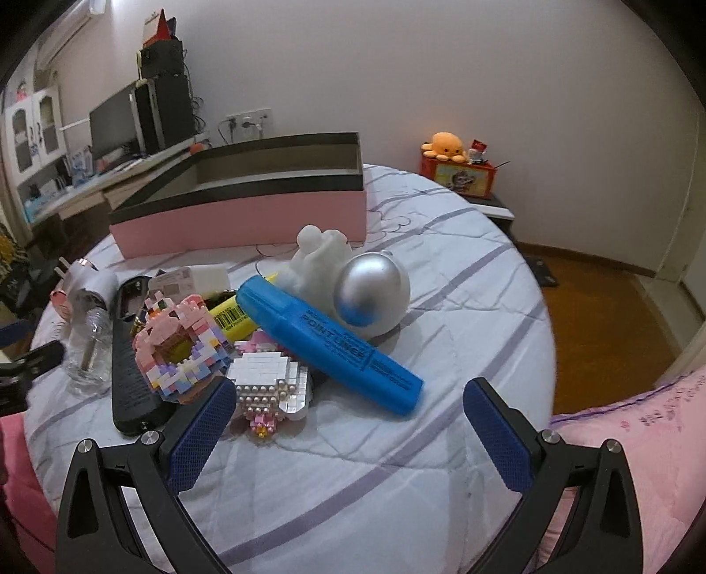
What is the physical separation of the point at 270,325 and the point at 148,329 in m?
0.070

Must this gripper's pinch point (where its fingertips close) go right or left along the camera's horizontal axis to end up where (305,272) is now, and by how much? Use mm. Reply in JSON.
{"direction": "left", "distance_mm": 23}

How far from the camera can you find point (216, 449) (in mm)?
104

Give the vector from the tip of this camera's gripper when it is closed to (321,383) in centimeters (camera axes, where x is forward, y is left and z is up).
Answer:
(0.3, 1.4, -0.4)

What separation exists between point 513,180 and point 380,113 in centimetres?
79.9

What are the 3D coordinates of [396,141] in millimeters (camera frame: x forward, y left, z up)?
(1141, -237, 782)

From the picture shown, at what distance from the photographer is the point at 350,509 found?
0.281ft

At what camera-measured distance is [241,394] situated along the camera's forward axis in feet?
0.356

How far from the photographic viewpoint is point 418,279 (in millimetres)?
188

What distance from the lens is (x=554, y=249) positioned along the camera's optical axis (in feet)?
4.657

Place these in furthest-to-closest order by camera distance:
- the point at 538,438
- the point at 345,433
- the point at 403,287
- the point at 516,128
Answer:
the point at 516,128
the point at 403,287
the point at 345,433
the point at 538,438

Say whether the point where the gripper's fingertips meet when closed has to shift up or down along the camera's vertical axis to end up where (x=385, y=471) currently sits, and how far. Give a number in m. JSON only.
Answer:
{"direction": "down", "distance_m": 0.034}

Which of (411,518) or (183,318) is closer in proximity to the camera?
(411,518)

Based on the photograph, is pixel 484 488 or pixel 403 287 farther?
pixel 403 287

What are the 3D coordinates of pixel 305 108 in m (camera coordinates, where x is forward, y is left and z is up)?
(1.046, 0.199, 0.922)

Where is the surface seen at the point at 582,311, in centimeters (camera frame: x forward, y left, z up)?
(109.5, -130.5, -4.4)

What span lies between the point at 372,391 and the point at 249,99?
4.755 feet

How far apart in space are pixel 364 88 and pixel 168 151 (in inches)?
36.00

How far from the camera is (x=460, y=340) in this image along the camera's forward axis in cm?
14.8

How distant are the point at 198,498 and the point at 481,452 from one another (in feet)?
0.425

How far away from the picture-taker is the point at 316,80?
0.942 metres

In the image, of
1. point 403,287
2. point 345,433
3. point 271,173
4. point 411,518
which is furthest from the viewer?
point 271,173

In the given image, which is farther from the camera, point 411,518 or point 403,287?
point 403,287

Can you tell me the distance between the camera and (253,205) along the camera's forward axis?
207 millimetres

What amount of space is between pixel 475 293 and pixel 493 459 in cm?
12.5

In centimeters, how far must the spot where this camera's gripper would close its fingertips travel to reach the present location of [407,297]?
5.2

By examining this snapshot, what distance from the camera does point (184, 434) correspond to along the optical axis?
0.216 feet
